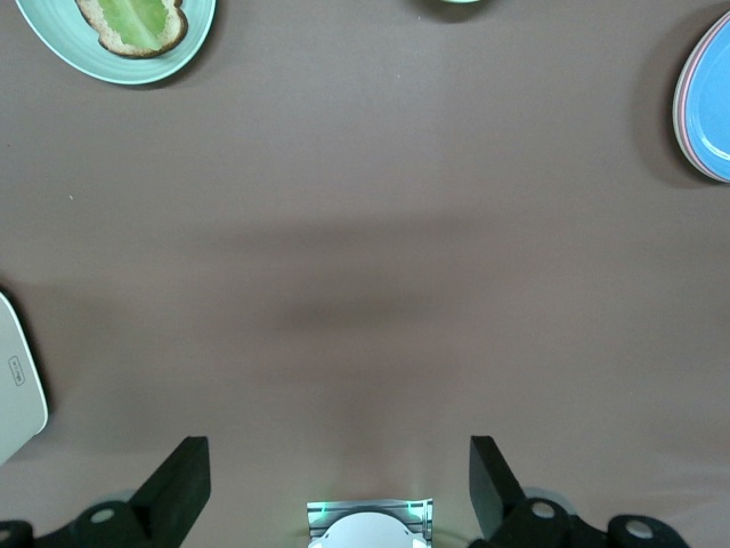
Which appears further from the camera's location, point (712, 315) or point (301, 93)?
point (712, 315)

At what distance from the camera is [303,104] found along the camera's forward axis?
0.492 meters

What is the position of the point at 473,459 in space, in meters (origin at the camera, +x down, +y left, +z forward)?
(0.059, -0.035, 0.145)

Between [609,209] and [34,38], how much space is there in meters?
0.674

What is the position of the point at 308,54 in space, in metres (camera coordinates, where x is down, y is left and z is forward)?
(-0.243, 0.065, 0.476)

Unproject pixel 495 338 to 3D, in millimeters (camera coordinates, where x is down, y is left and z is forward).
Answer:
(80, -170, 592)

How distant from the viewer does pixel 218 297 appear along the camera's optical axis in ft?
1.848

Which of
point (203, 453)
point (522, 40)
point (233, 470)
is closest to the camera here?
point (203, 453)

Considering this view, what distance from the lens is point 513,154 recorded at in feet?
1.689

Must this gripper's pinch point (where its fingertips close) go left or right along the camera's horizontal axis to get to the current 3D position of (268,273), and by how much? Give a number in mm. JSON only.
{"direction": "left", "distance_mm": 115}

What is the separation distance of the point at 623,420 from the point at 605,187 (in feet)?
1.138

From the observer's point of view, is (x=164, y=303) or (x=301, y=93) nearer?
(x=301, y=93)

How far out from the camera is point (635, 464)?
667 millimetres

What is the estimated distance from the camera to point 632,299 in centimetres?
57.9

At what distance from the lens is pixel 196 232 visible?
1.757 feet

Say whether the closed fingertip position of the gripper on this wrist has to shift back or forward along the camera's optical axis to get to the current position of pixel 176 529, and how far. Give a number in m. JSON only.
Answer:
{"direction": "back", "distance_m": 0.039}

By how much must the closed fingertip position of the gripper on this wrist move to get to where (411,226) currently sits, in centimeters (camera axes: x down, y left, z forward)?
(-12.6, -6.2, 37.4)

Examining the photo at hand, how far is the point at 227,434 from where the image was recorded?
63.2cm

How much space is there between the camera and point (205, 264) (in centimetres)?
54.9

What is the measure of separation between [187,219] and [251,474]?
1.269 ft

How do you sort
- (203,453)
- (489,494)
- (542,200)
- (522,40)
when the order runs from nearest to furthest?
(489,494) → (203,453) → (522,40) → (542,200)

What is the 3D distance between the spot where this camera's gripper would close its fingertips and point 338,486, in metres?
0.565

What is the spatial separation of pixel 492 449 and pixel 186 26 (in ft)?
1.658

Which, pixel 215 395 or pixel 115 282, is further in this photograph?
pixel 215 395

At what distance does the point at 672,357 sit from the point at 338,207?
19.88 inches

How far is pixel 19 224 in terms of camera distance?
0.528 metres

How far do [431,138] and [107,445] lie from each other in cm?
61.7
